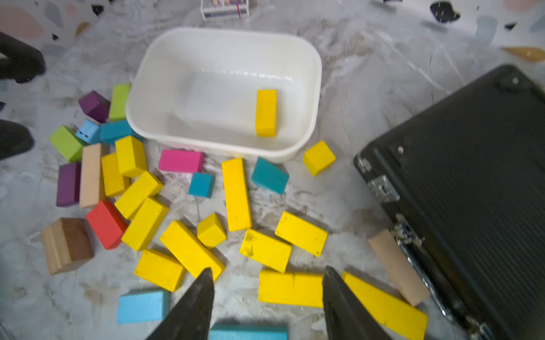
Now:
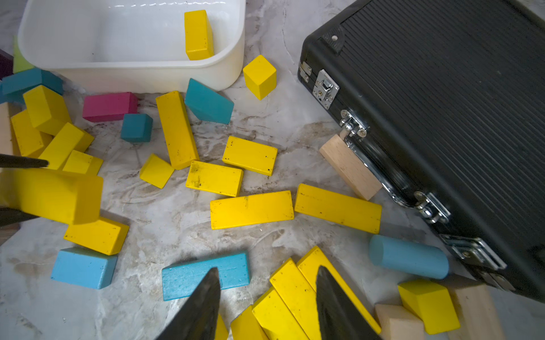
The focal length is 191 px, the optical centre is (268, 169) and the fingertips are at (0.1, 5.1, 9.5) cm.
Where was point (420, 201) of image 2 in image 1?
[473, 329]
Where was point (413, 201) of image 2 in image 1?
[464, 324]
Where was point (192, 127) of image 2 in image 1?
[249, 192]
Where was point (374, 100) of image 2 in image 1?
[436, 221]
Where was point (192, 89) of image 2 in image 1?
[258, 166]
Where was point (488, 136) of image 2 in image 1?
out of view
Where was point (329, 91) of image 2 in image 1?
[388, 195]
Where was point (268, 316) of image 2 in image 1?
out of view
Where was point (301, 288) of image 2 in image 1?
out of view
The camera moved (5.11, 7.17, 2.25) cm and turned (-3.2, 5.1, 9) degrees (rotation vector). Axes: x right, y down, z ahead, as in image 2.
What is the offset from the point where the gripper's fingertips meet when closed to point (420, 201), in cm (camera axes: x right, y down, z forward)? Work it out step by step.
Match in image 1: (473, 329)
Lens distortion: small, but non-square pixels can throw off triangulation
Depth ≈ 18.1 cm
Right of the camera ≈ 14.5 cm
Down from the camera ≈ 2.9 cm
Offset = (right, down, depth) - fingertips = (14.5, 2.9, 18.1) - (0.1, 5.1, 9.5) = (14.4, -2.2, 8.6) cm
Between the fingers? no
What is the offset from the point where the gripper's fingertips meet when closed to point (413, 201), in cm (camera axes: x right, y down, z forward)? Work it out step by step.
Match in image 1: (464, 324)
Lens distortion: small, but non-square pixels can throw off triangulation
Depth ≈ 19.8 cm
Right of the camera ≈ 15.1 cm
Down from the camera ≈ 3.1 cm
Offset = (right, down, depth) - fingertips = (15.1, 3.1, 19.8) - (0.1, 5.1, 9.5) = (15.0, -2.0, 10.3) cm
Between the fingers? no
